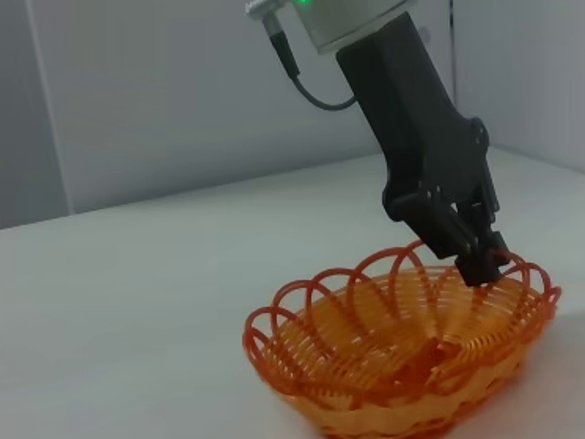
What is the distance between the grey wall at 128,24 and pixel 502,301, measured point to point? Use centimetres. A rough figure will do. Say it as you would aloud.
forty-seven centimetres
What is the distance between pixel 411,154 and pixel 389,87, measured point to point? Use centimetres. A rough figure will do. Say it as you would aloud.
three centimetres
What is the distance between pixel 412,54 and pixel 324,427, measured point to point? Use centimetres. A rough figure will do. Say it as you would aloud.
eighteen centimetres
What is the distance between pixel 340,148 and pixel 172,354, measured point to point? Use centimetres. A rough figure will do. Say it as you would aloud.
forty-four centimetres
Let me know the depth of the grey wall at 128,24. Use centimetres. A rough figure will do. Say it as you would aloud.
eighty-three centimetres
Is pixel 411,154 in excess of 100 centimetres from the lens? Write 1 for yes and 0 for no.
0
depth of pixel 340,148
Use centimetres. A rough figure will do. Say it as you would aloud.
ninety-three centimetres
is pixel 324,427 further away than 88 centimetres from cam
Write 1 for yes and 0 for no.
0
